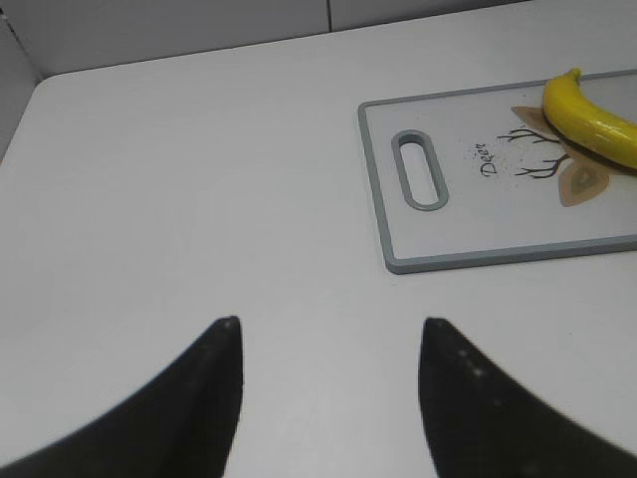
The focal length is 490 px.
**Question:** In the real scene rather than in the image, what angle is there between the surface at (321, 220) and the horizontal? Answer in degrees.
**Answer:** 0

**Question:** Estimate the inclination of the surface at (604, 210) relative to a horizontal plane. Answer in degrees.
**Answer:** 2

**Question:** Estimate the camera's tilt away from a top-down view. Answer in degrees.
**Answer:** 38

